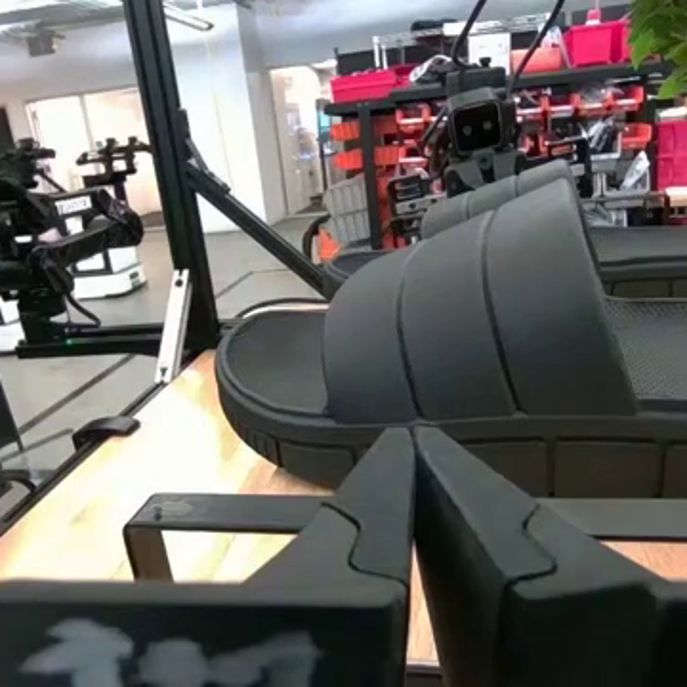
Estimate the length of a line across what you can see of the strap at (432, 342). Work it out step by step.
True size: about 7.9 cm
Endpoints: (325, 373), (604, 294)
Size in the image = sqrt((604 - 325)^2 + (373 - 294)^2) = 290 px
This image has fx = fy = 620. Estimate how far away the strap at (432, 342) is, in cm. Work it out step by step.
Distance = focal length * true size / size in the image = 620 * 7.9 / 290 = 16.9 cm
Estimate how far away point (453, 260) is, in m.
0.177
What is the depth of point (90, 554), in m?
0.408
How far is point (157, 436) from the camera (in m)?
0.566
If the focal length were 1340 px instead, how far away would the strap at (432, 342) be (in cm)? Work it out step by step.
Distance = focal length * true size / size in the image = 1340 * 7.9 / 290 = 36.5 cm
